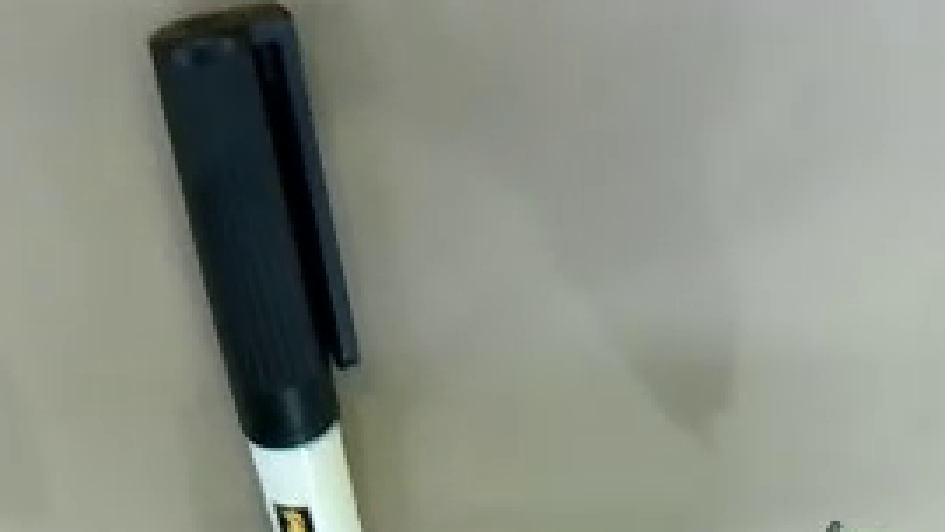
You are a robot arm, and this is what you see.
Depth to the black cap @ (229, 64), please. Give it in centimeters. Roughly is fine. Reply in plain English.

About 13 cm from the camera.

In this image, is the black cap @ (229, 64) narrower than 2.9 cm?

yes

